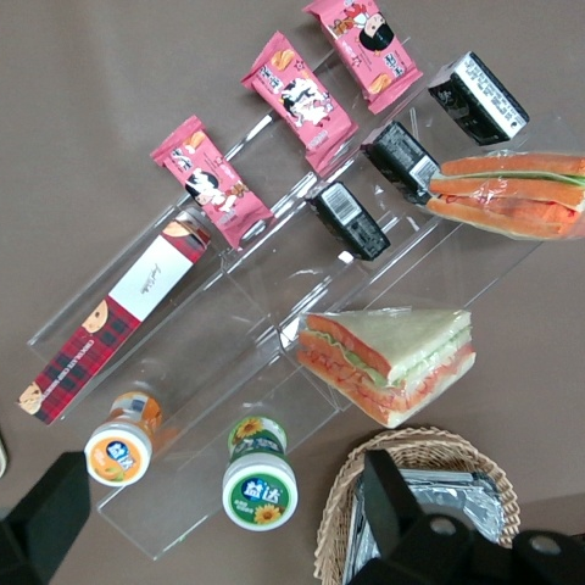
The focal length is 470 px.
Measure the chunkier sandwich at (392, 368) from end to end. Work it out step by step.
Physical size: about 13.2 cm
Opposite edges: (307, 368), (468, 368)
Size in pixels = 468 - 307 = 161 px
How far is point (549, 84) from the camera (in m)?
0.503
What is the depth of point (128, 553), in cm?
61.5
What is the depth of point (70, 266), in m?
0.533
